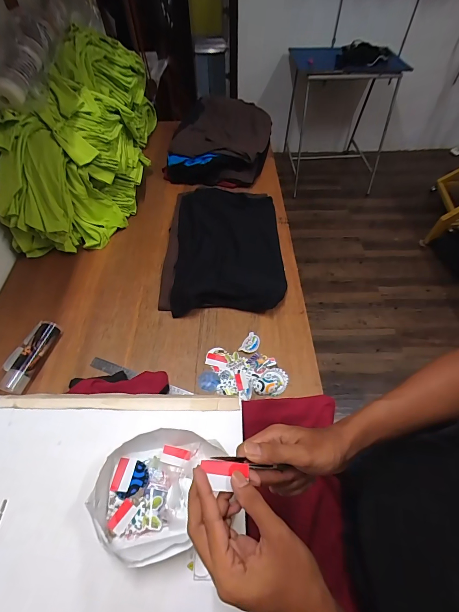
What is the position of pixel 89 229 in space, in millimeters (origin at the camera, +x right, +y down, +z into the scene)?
(-450, -248, 974)

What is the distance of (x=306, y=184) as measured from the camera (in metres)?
2.570

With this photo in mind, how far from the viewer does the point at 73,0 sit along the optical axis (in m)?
1.057

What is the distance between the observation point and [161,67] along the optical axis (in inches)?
71.28

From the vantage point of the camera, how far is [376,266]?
2085 mm

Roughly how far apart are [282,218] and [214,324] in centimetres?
50.9

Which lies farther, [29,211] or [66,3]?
[66,3]

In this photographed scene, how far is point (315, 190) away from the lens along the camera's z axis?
2585mm

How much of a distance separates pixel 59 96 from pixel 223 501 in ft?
3.552

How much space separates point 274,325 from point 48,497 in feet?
1.986

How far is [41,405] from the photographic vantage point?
0.537m

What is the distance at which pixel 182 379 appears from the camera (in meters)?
0.745

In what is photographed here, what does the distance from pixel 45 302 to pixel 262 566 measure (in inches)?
33.78

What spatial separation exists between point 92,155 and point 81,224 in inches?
8.27

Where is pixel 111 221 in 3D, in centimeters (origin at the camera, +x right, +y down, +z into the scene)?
(-40.3, -28.7, 103.5)

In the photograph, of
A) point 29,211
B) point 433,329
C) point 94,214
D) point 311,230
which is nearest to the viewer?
point 29,211

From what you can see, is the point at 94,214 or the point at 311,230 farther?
the point at 311,230

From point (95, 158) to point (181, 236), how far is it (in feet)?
1.137

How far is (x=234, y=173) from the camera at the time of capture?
116.4 cm

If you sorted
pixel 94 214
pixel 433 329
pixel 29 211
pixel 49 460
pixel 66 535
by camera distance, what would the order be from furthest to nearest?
1. pixel 433 329
2. pixel 94 214
3. pixel 29 211
4. pixel 49 460
5. pixel 66 535

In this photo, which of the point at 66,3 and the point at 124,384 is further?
the point at 66,3

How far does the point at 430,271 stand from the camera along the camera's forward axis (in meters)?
2.057

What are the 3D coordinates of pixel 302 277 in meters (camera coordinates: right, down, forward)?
(0.474, -0.188, 1.967)
